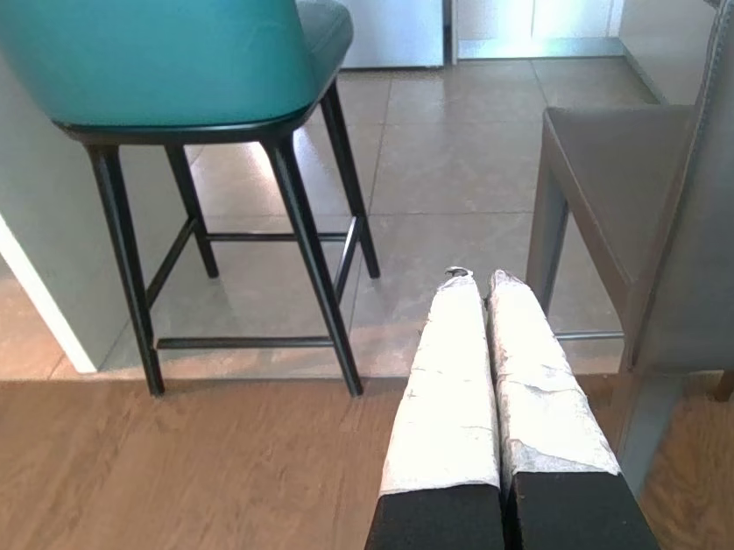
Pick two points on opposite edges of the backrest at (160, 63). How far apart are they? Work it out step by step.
True span ~ 35.8 cm
Edges: (10, 63), (309, 63)
Apparent span = 309 - 10 = 299 px
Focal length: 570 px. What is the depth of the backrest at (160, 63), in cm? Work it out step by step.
Distance from the camera = focal length * true span / apparent span = 570 * 35.8 / 299 = 68.2 cm
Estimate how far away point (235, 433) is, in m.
1.06
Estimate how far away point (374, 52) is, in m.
2.38
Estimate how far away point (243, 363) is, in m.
1.19
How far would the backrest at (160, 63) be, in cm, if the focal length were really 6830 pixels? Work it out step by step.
Distance from the camera = focal length * true span / apparent span = 6830 * 35.8 / 299 = 817.8 cm
